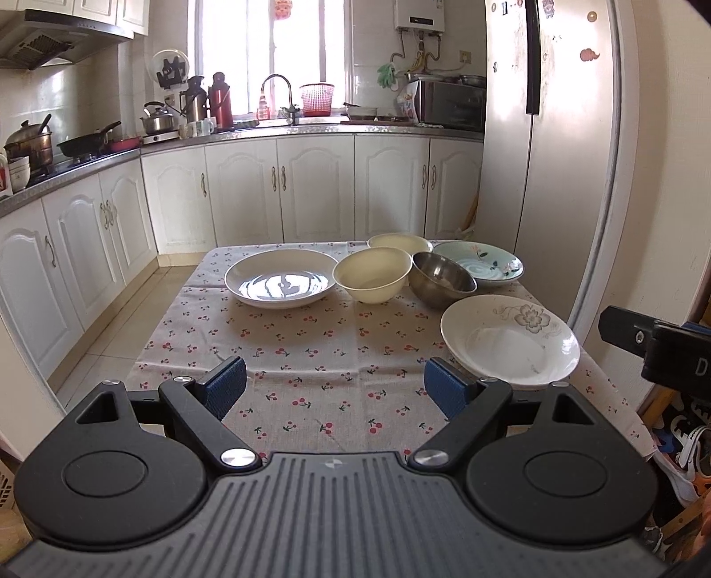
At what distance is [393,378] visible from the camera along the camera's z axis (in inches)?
12.28

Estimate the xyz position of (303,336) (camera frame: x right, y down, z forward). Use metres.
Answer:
(-0.042, 0.063, 0.375)

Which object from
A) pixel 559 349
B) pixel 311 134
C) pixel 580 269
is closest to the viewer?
pixel 559 349

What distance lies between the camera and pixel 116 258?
1294mm

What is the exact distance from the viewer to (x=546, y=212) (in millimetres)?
782

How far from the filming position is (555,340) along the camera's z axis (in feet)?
1.06

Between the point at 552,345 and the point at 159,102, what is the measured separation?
2122 mm

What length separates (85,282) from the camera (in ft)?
3.46

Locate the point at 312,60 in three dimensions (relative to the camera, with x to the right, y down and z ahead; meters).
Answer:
(-0.173, -1.421, 1.758)

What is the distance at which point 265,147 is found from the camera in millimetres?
1453

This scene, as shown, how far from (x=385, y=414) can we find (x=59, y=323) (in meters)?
1.25

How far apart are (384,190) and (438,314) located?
126.1 centimetres

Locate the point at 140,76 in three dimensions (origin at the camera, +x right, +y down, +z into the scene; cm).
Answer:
(-124.8, -129.0, 146.8)

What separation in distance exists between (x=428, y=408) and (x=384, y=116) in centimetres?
178.1

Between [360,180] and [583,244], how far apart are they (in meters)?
1.11

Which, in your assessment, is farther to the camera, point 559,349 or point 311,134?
point 311,134

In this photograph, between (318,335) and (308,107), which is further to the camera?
(308,107)

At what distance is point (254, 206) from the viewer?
5.208ft

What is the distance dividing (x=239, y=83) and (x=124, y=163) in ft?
3.16

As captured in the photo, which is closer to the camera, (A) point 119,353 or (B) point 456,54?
(A) point 119,353

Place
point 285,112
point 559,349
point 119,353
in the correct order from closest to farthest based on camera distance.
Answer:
point 559,349
point 119,353
point 285,112

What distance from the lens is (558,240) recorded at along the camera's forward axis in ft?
2.41

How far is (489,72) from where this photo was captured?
0.98 meters
